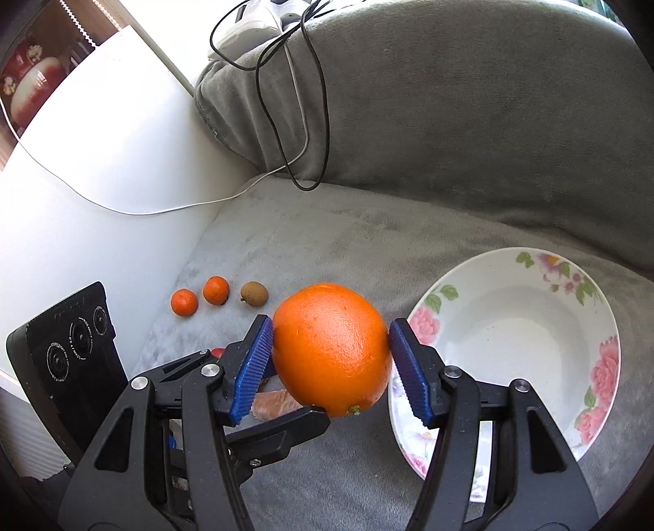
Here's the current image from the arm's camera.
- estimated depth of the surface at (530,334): 13.6 cm
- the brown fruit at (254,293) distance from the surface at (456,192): 23.9 cm
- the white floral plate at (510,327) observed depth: 14.7 cm
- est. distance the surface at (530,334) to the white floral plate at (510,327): 1.9 cm
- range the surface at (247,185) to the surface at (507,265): 40.4 cm
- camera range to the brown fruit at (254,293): 25.9 cm
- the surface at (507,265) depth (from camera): 15.2 cm
